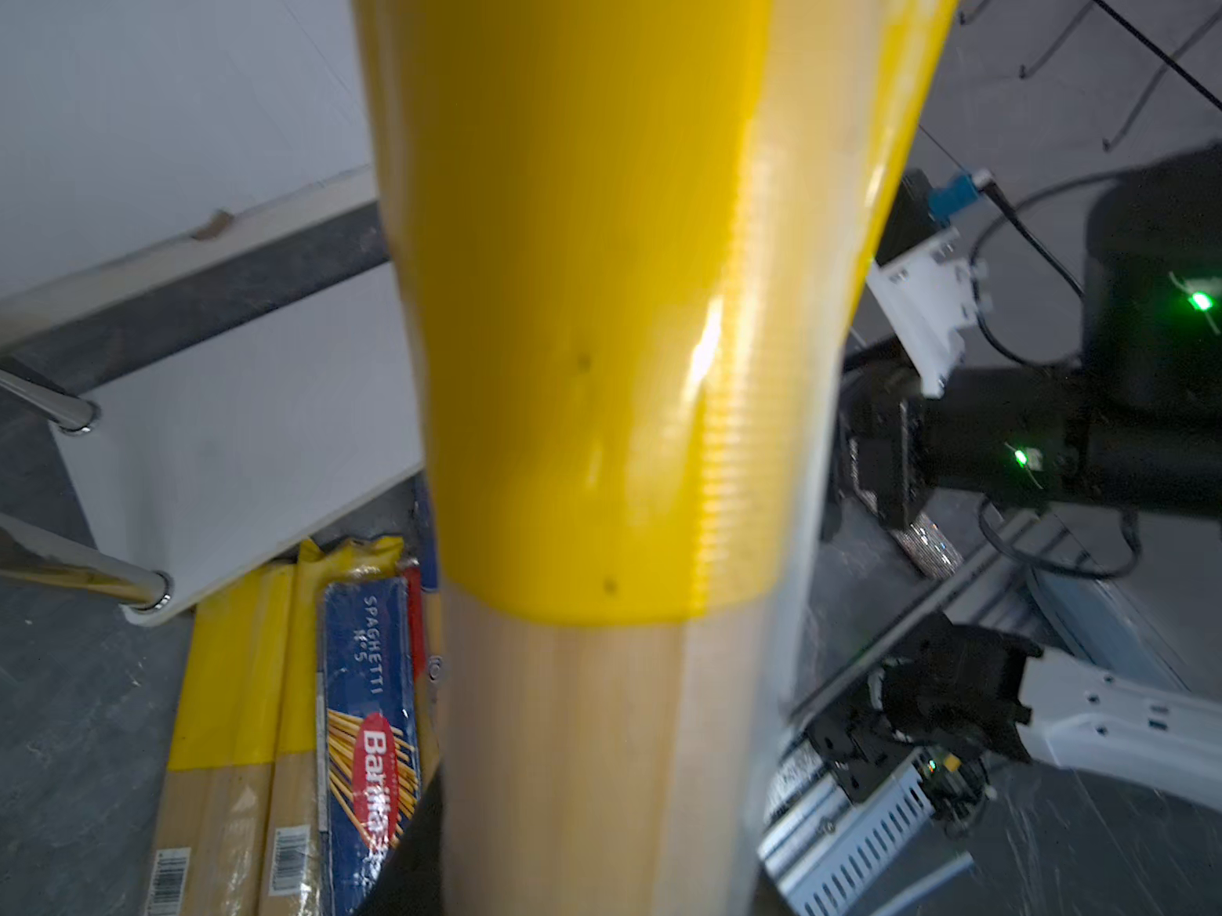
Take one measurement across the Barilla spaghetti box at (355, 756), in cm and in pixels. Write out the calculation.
Actual size ≈ 6.8 cm
Endpoints: (321, 758), (417, 755)
Apparent size = √((417 - 321)² + (758 - 755)²) = 96 px
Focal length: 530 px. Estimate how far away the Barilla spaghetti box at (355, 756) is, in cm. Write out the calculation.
Distance from the camera = focal length × actual size / apparent size = 530 × 6.8 / 96 = 37.5 cm
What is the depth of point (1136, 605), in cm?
58.3
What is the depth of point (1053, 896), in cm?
46.9
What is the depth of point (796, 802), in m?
0.470
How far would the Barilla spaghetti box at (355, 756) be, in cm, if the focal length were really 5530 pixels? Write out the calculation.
Distance from the camera = focal length × actual size / apparent size = 5530 × 6.8 / 96 = 391.7 cm
